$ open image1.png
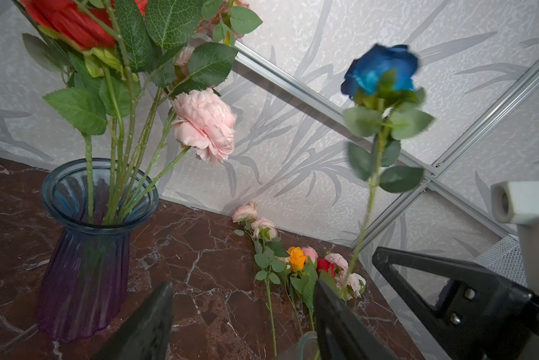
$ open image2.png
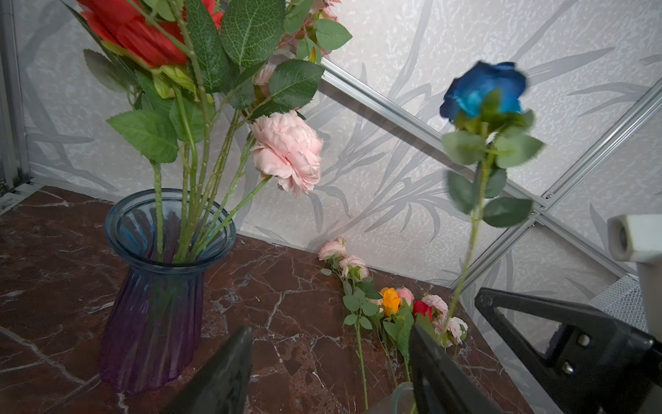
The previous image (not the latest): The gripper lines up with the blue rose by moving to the right.
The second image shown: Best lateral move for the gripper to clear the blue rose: left.
